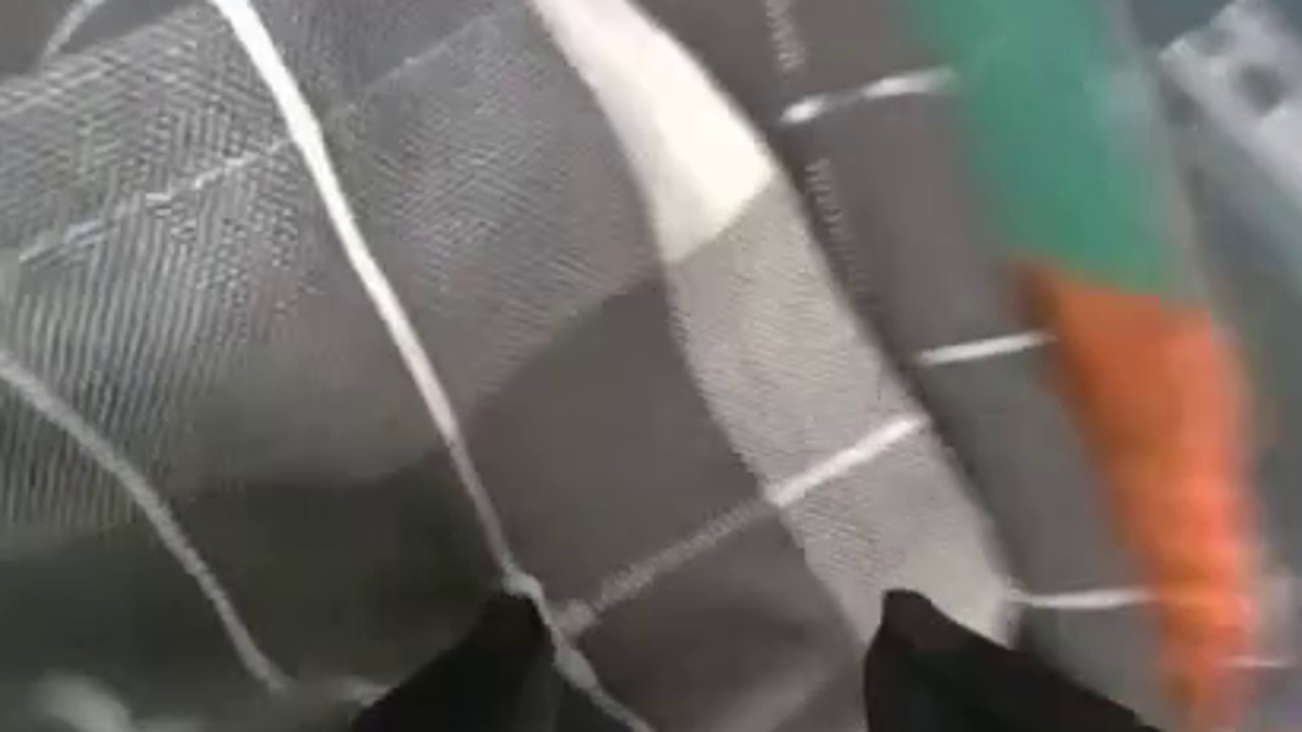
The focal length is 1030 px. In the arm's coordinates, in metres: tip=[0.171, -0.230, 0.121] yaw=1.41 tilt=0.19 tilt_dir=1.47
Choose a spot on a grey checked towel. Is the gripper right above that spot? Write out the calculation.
Grey checked towel: pixel (381, 366)
Going straight down, the gripper lands at: (698, 634)
Gap right in the picture: about -0.031 m
Gap up in the picture: about 0.031 m
Picture right, in the arm's axes = (cos(yaw), sin(yaw)) = (cos(1.41), sin(1.41)) = (0.160, 0.987)
Picture up, in the arm's axes = (-sin(yaw), cos(yaw)) = (-0.987, 0.160)
Move = gap right * picture right + gap up * picture up = -0.031 * (0.160, 0.987) + 0.031 * (-0.987, 0.160) = (-0.036, -0.026) m
Target = tip + move = (0.171, -0.230) + (-0.036, -0.026) = (0.135, -0.256) m
Distance to move = sqrt((-0.036)^2 + (-0.026)^2) = 0.044 m
Lined up (within 0.02 m)? 0.044 >= 0.02, so no
